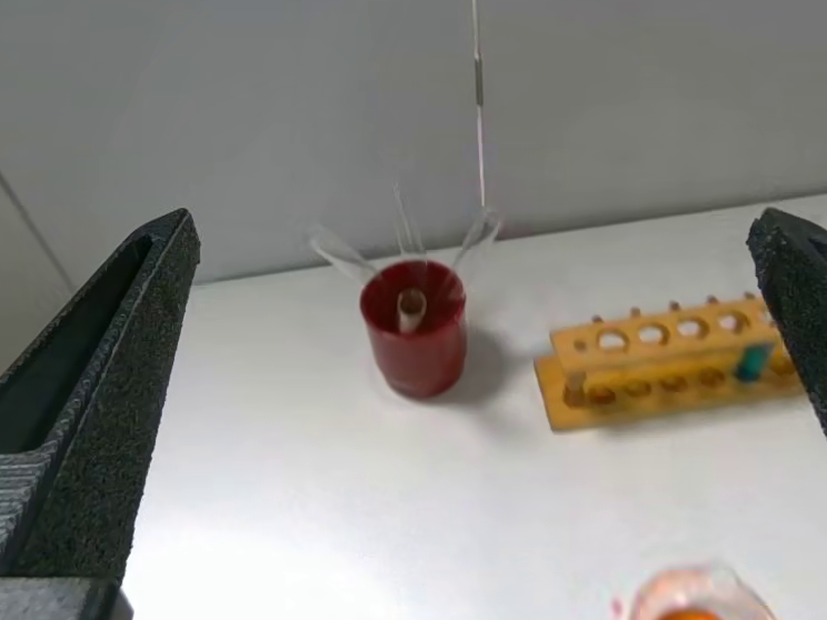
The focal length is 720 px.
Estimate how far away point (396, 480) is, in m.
0.546
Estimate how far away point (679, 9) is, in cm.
56.8
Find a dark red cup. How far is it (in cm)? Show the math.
Location: (419, 357)
Endpoints: (411, 260), (415, 397)
Span in the image = sqrt((415 - 411)^2 + (397 - 260)^2) = 137 px
Physical span: about 11.1 cm
Distance from the camera = focal length * physical span / span in the image = 720 * 11.1 / 137 = 58.3 cm
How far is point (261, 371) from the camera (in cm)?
63.3
